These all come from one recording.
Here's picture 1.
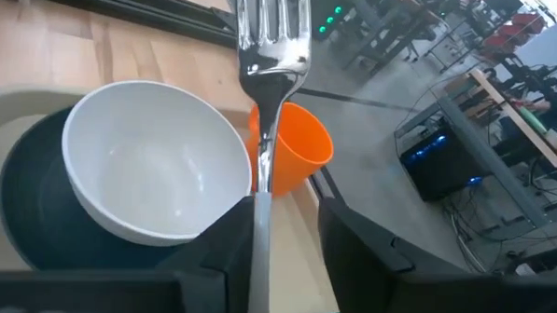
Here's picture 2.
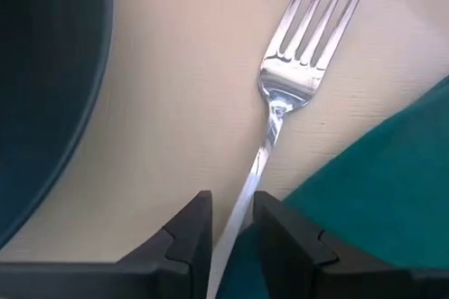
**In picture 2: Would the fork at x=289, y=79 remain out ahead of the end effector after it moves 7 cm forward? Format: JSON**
{"value": false}

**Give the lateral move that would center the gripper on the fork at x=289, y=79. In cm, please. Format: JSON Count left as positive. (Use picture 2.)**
{"left_cm": -2.5}

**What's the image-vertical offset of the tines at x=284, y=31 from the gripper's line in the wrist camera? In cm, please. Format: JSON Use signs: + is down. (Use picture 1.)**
{"down_cm": -6.2}

